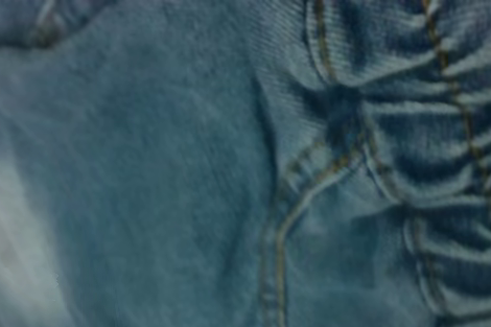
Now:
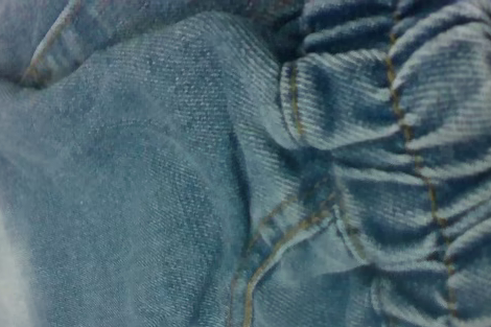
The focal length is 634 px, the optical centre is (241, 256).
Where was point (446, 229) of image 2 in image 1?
[483, 159]
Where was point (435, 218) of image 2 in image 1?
[470, 148]
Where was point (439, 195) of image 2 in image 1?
[475, 124]
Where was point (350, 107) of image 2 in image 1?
[382, 37]
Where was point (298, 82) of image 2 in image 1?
[325, 16]
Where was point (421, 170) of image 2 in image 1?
[457, 97]
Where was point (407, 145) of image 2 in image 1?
[444, 72]
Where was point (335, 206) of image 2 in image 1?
[365, 145]
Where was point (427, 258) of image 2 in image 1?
[464, 192]
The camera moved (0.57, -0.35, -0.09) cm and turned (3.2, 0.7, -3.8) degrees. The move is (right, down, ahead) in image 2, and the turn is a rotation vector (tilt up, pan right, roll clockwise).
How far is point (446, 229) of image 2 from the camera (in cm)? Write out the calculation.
Same point in image 1: (483, 159)
Lens distortion: small
Without the rotation = (483, 159) rotated by (-3.2, -0.7, 3.8) degrees = (477, 211)
Shift in x = 477 - 446 = 31 px
Pixels from centre = 477 - 241 = 236 px
Depth = (focal length × move right - pixels from centre × move ahead) / shift = (634 × 0.57 - 236 × (-0.09)) / 31 = (361.38 - (-21.24)) / 31 = 382.62 / 31 = 12.3 cm
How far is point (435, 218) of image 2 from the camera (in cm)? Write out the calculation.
Same point in image 1: (470, 148)
Lens distortion: small
Without the rotation = (470, 148) rotated by (-3.2, -0.7, 3.8) degrees = (465, 199)
Shift in x = 465 - 435 = 30 px
Pixels from centre = 465 - 241 = 224 px
Depth = (focal length × move right - pixels from centre × move ahead) / shift = (634 × 0.57 - 224 × (-0.09)) / 30 = (361.38 - (-20.16)) / 30 = 381.54 / 30 = 12.7 cm
